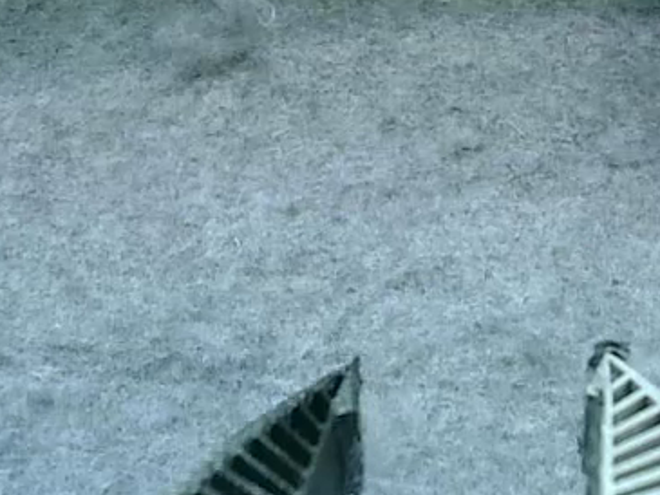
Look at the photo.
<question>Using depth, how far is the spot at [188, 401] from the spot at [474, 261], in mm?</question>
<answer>92 mm.</answer>
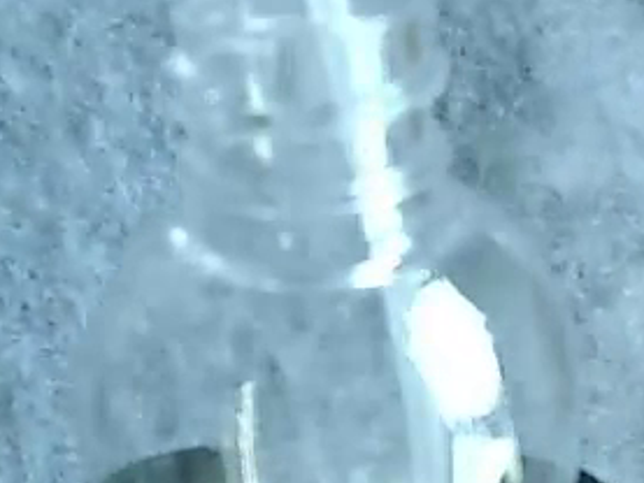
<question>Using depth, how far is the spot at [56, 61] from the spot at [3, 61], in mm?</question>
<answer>8 mm.</answer>
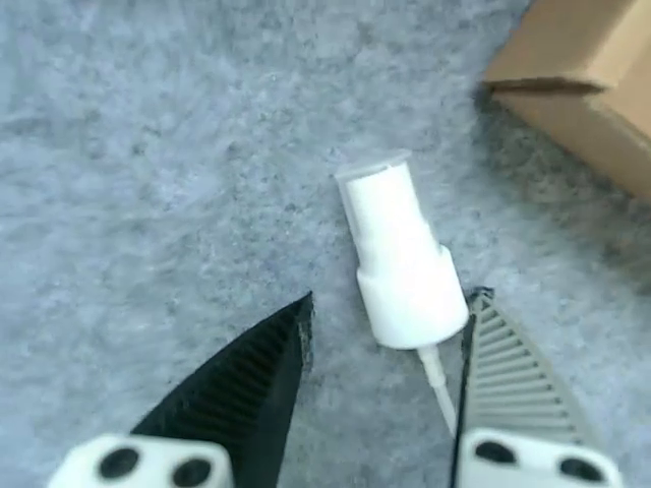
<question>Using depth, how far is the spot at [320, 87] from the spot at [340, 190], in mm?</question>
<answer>24 mm.</answer>
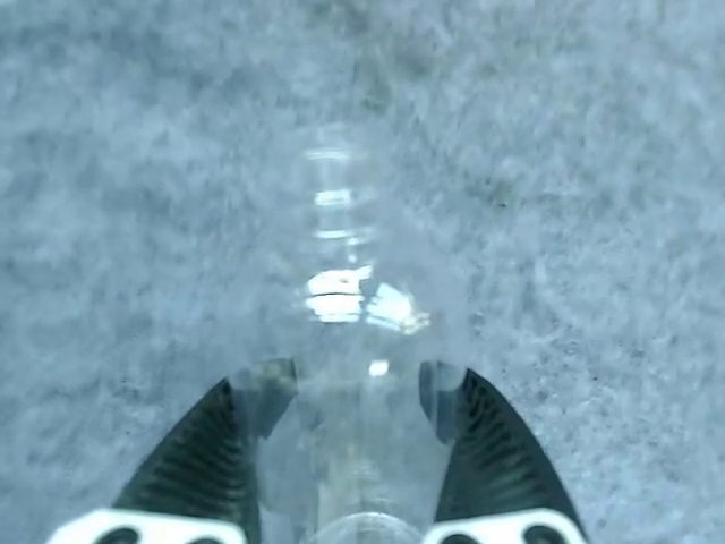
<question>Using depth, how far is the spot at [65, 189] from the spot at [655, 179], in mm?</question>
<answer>155 mm.</answer>
